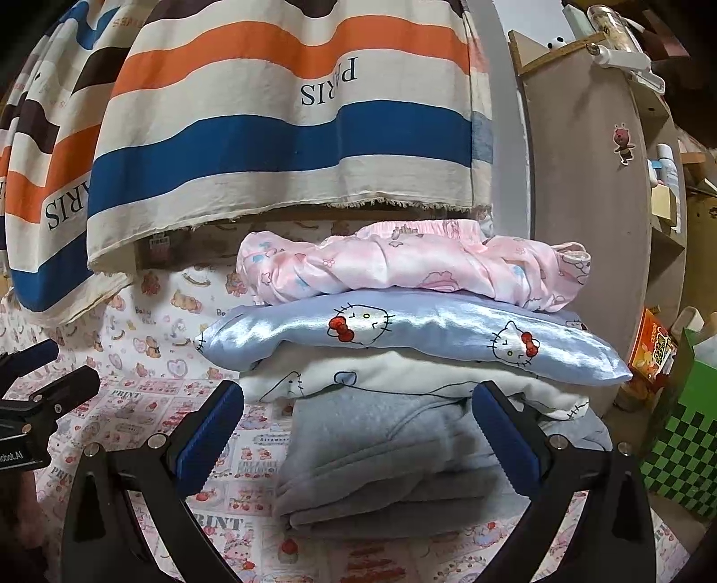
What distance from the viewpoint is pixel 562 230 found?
0.294 meters

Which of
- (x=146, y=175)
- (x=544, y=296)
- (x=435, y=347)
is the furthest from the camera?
(x=146, y=175)

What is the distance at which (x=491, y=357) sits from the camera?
13.8 cm

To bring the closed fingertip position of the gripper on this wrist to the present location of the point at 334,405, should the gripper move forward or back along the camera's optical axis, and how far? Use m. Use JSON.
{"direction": "forward", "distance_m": 0.046}

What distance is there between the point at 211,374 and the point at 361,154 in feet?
1.091

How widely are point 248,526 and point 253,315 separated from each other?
0.152 m

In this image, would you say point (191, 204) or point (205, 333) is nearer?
point (205, 333)

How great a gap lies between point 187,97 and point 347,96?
0.589 feet

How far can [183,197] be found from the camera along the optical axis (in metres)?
0.227

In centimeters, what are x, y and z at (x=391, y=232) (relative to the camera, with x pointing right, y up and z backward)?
(2.3, 5.0, -19.3)

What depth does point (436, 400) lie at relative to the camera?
160 mm

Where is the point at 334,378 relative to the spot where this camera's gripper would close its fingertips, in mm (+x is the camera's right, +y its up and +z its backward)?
(-17, -12, -40)

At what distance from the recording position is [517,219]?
36.6cm

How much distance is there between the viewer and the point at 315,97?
296mm

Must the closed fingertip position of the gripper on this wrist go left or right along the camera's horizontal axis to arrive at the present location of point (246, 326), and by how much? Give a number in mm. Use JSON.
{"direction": "left", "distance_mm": 67}

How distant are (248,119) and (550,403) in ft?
1.215

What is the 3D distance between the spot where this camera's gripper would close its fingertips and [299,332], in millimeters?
41

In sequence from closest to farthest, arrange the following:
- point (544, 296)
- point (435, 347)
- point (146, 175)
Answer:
point (435, 347), point (544, 296), point (146, 175)

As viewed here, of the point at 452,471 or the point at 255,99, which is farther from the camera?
the point at 255,99

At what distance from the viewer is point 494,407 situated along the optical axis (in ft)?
0.280

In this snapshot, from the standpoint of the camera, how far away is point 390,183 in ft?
0.863

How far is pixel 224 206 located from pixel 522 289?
265mm

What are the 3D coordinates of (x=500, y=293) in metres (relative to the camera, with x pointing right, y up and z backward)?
(0.087, 0.005, -0.155)

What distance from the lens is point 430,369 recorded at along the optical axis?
0.155m

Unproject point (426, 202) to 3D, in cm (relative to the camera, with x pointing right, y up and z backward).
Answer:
(7.1, 10.4, -27.1)

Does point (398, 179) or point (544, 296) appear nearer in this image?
point (544, 296)

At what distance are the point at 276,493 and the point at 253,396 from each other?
0.076 m
